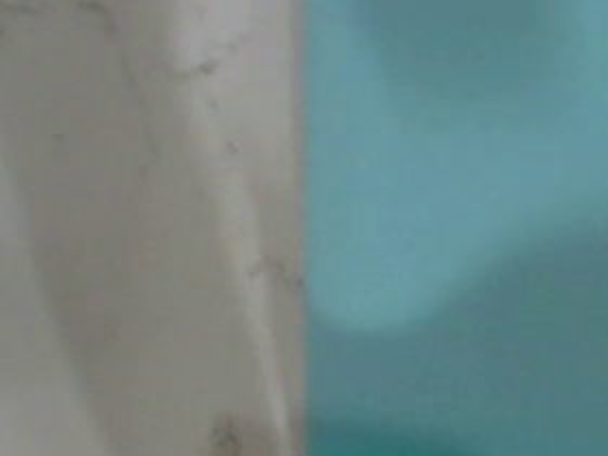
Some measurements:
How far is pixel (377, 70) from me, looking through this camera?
13.1 cm
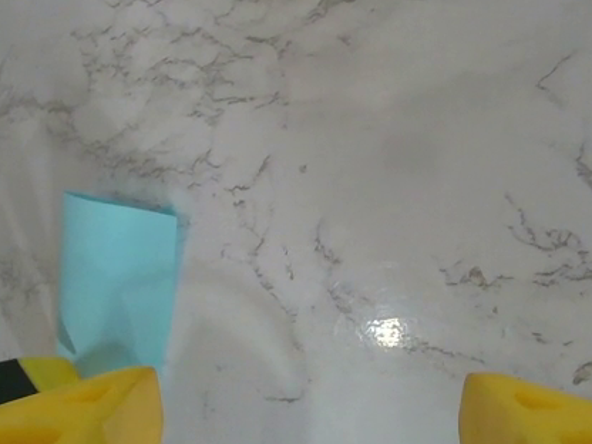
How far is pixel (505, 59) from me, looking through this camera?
17.9 cm
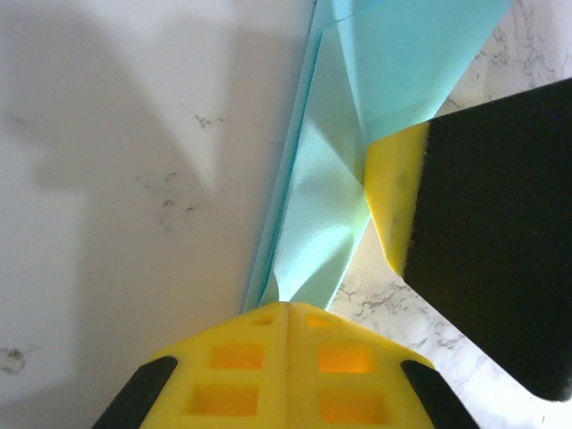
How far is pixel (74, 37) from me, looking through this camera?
6.0 cm
